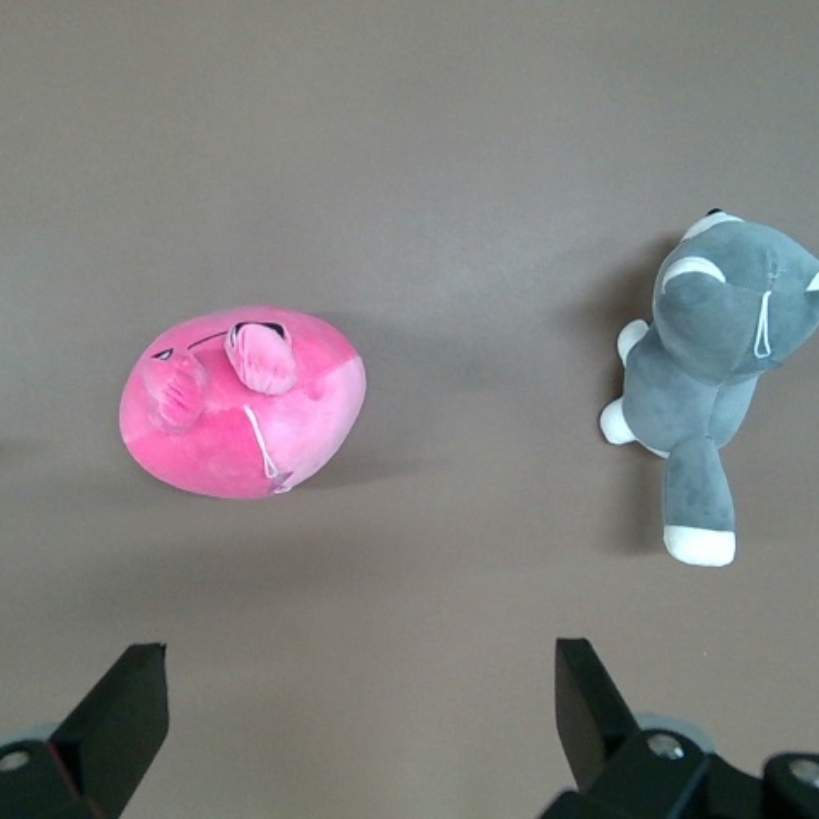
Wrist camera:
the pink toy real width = 0.171 metres.
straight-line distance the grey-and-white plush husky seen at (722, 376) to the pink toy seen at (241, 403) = 0.348 metres.
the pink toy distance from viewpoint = 0.441 metres.
